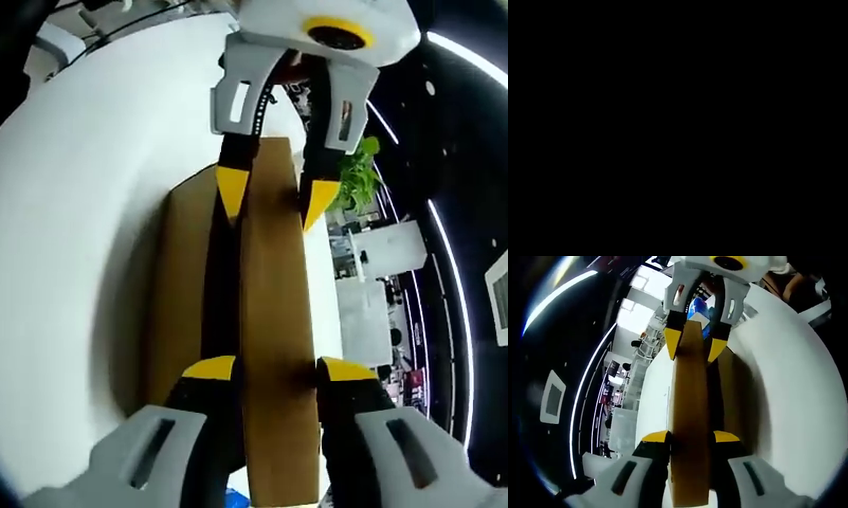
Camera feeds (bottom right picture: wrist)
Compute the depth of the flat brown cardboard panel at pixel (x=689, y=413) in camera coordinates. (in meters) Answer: Roughly 0.113 meters.
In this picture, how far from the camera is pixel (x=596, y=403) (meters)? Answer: Roughly 4.069 meters.
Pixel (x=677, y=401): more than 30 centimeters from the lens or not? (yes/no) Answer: No.
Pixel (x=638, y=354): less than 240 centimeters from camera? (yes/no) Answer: No.
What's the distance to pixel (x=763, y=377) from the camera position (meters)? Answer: Roughly 0.192 meters.
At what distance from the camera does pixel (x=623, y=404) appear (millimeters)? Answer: Roughly 2100 millimeters.
